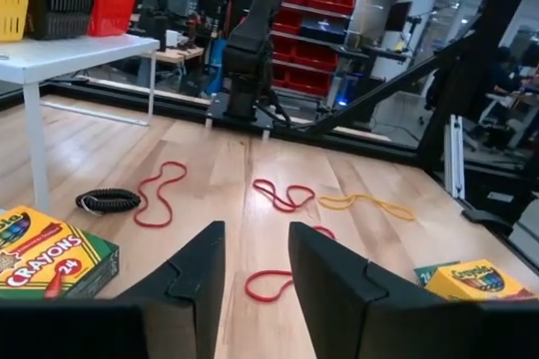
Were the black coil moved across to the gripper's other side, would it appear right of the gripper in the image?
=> Yes.
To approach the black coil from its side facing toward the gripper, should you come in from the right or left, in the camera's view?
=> Right.
